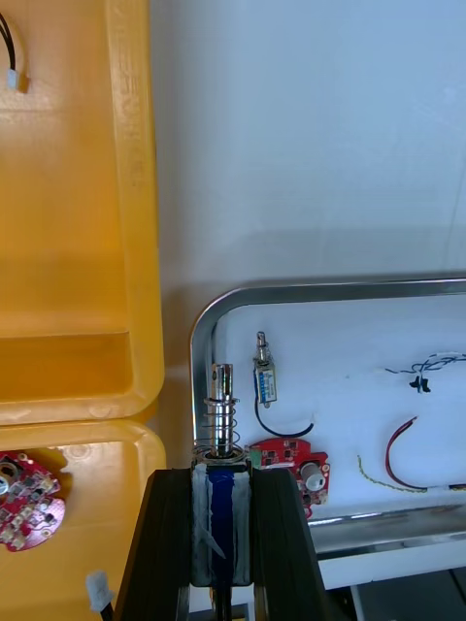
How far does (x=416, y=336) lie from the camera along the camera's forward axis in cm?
29.4

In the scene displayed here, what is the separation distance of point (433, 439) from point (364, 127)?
269 mm

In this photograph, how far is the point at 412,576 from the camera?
1.366ft

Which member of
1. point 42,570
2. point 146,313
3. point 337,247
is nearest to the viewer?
point 146,313

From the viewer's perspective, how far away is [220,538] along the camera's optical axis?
9.0 cm

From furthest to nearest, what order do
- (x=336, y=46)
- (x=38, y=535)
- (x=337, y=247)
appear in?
(x=38, y=535), (x=337, y=247), (x=336, y=46)

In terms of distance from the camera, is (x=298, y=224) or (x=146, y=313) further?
(x=298, y=224)

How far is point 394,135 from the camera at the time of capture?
24.0 cm

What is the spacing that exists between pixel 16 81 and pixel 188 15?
0.10 metres

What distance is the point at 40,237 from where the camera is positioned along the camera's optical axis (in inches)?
9.00

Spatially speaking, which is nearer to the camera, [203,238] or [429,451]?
[203,238]

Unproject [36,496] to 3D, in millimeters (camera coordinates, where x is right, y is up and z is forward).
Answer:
(-138, -144, 278)

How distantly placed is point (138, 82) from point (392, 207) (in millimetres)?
183

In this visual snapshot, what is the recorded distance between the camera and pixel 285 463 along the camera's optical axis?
0.31m

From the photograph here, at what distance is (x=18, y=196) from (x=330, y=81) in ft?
0.64

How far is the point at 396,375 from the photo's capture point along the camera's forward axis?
304 mm

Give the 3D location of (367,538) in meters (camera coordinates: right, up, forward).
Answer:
(0.129, -0.213, 0.339)

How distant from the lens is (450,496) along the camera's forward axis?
364 millimetres

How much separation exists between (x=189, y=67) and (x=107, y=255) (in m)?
0.12

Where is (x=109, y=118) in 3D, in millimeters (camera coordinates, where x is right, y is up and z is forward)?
(-64, 102, 211)

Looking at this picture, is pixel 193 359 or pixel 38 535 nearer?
pixel 193 359

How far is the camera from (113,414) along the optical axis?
0.671 feet

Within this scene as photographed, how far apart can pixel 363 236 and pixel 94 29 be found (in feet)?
0.66
